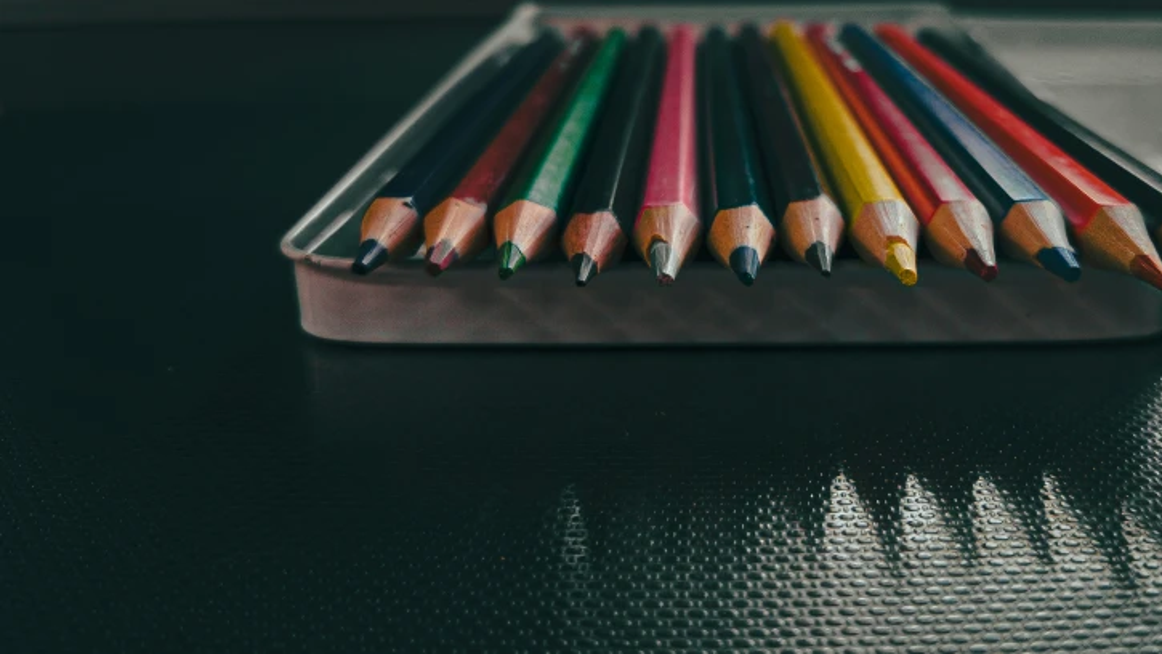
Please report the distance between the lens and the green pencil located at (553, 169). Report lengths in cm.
That's 22.3 cm.

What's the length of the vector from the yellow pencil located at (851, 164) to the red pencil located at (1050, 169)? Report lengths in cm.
I'd say 2.9 cm.

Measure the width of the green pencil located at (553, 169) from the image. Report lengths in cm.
0.6 cm

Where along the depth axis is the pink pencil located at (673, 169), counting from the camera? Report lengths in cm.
22.2 cm from the camera.

